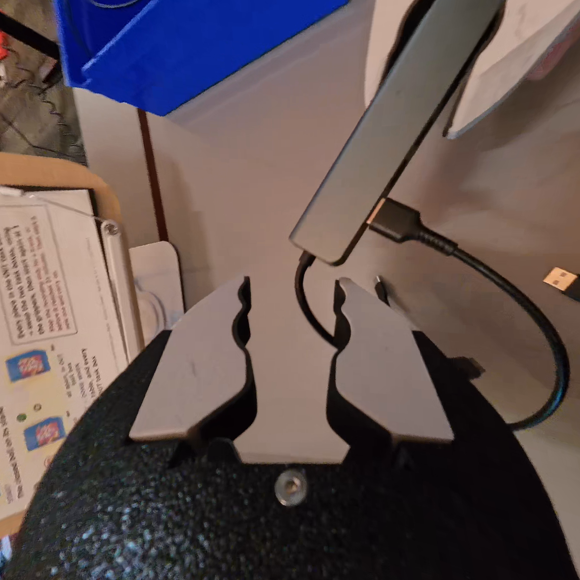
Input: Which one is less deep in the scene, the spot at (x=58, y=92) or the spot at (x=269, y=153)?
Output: spot at (x=269, y=153)
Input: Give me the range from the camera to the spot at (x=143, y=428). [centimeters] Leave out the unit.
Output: 6.1
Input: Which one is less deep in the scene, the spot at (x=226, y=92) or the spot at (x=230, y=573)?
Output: spot at (x=230, y=573)
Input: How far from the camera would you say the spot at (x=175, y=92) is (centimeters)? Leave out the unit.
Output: 33.1
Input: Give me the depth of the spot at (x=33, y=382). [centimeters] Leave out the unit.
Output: 24.4
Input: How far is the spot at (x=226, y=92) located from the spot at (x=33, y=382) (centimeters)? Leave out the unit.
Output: 35.7
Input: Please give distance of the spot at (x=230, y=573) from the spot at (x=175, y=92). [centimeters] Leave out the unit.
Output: 42.0
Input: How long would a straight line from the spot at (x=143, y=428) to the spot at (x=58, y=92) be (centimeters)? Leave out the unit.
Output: 273.1
